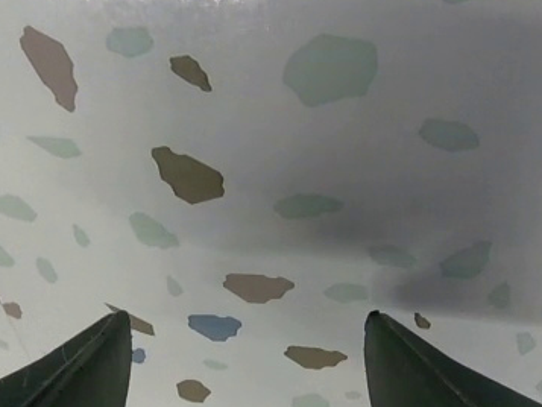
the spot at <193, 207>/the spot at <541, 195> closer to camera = spot at <541, 195>
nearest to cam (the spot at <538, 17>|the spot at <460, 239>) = spot at <538, 17>
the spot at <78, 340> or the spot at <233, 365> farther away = spot at <233, 365>
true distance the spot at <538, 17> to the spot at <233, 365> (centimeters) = 14
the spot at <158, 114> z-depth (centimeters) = 14
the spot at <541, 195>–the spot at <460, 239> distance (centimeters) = 2
